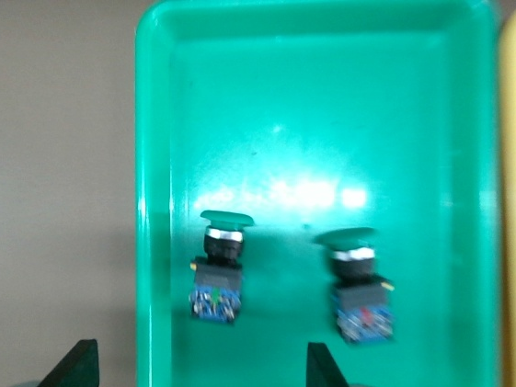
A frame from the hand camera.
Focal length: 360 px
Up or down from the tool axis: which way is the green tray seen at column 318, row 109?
Up.
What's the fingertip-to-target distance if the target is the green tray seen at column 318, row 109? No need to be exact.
~20 cm.
